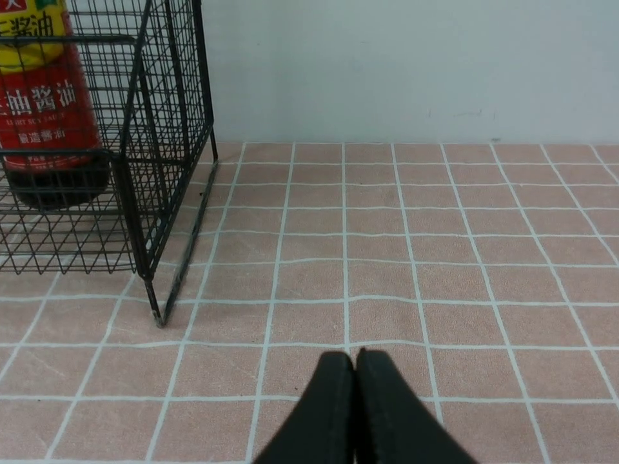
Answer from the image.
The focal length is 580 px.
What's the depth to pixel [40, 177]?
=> about 39.9cm
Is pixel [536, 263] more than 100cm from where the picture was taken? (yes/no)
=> no
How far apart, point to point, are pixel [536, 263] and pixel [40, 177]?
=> about 35.2cm
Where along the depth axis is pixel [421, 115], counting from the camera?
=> about 58.0cm
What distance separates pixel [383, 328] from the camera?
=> about 37.5cm
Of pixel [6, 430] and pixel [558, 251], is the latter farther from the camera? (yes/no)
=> yes
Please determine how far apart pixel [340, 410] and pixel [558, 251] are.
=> about 39.4cm
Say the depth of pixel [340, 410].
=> about 8.9cm
